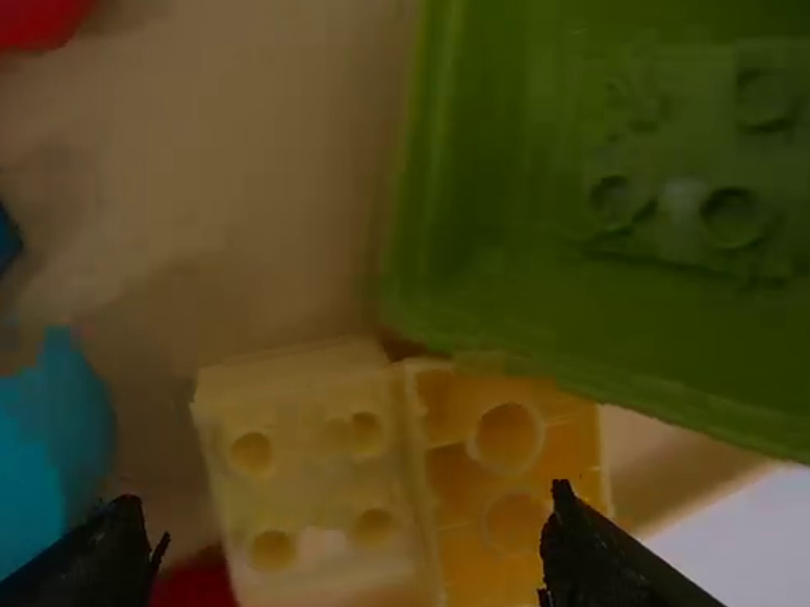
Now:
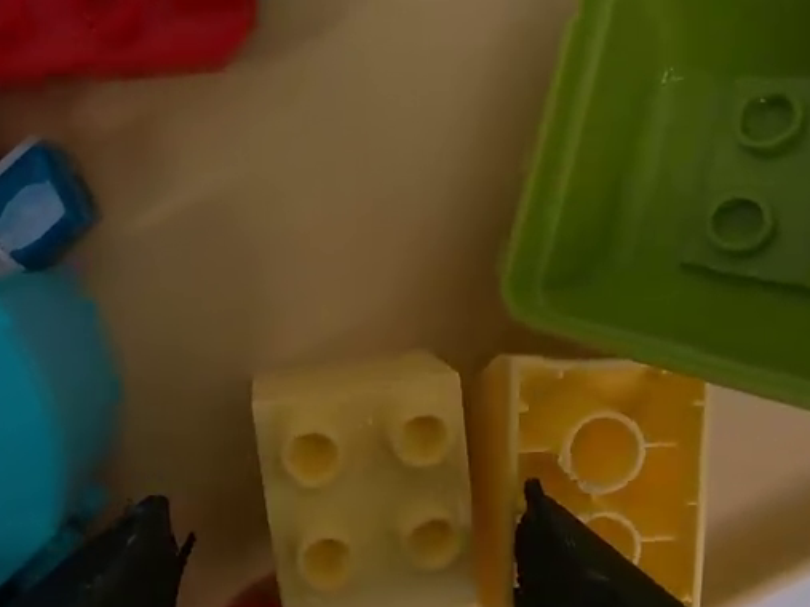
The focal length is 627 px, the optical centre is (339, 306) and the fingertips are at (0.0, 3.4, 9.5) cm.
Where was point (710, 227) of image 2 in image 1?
[588, 206]
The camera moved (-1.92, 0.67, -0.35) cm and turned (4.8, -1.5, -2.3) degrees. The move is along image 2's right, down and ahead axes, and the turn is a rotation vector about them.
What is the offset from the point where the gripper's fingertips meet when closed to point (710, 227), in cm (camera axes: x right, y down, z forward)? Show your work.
Match in image 1: (588, 206)
Lens distortion: small
With the camera's turn undone = (588, 206) rotated by (-4.8, 1.5, 2.3) degrees = (608, 269)
Parallax in x = 608 - 710 = -102 px
Pixels from centre = 608 - 339 = 269 px
Depth = (focal length * move right - pixels from centre * move ahead) / parallax = (627 * (-1.92) - 269 * (-0.35)) / (-102) = (-1203.84 - (-94.15)) / (-102) = -1109.69 / (-102) = 10.9 cm
Right of the camera = (x - centre x) * depth / focal length = (710 - 339) * 10.9 / 627 = 6.4 cm
Down from the camera = (y - centre y) * depth / focal length = (227 - 306) * 10.9 / 627 = -1.4 cm
From the fingertips = (right, down, depth) - fingertips = (6.4, -1.4, 10.9) - (0.0, 3.4, 9.5) = (6.4, -4.8, 1.4) cm
Would the fingertips close on that exact spot? no
